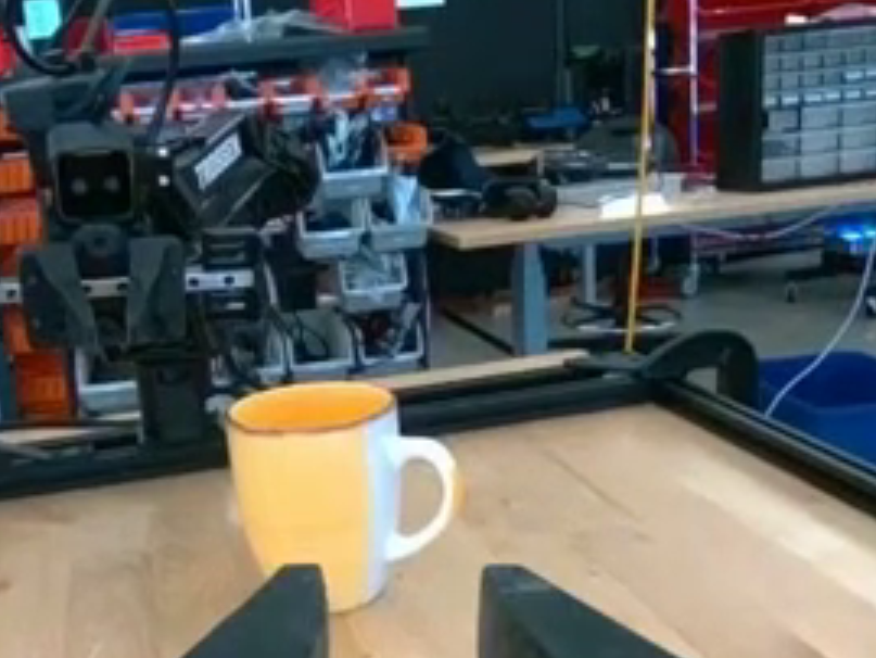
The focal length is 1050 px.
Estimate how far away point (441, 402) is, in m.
0.821
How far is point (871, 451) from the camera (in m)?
2.777
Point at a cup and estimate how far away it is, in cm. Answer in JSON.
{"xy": [324, 454], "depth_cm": 49.6}
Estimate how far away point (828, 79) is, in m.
2.640
